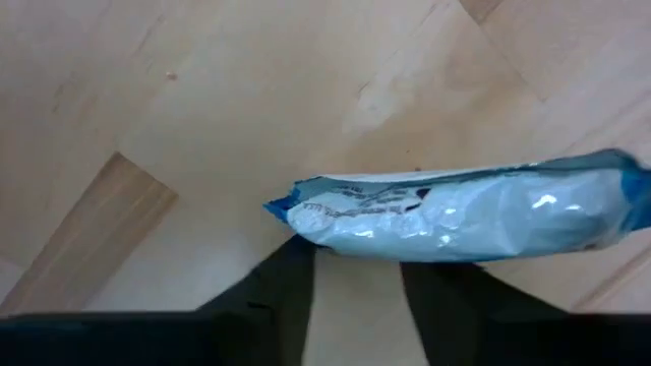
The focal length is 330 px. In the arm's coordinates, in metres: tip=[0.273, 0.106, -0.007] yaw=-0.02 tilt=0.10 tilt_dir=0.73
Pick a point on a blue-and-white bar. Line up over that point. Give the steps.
Blue-and-white bar: pixel (459, 212)
Going straight down, the gripper lands at: (357, 240)
Offset right in the picture ≈ 0.015 m
Offset up in the picture ≈ 0.024 m
Picture right, in the arm's axes = (cos(yaw), sin(yaw)) = (cos(-0.02), sin(-0.02)) = (1.000, -0.020)
Picture up, in the arm's axes = (-sin(yaw), cos(yaw)) = (0.020, 1.000)
Move = offset right × picture right + offset up × picture up = 0.015 × (1.000, -0.020) + 0.024 × (0.020, 1.000) = (0.015, 0.024) m
Goal = tip + move = (0.273, 0.106) + (0.015, 0.024) = (0.288, 0.130) m
Distance to move = √(0.015² + 0.024²) = 0.028 m
Lined up already (within 0.02 m)? 0.028 ≥ 0.02, so no
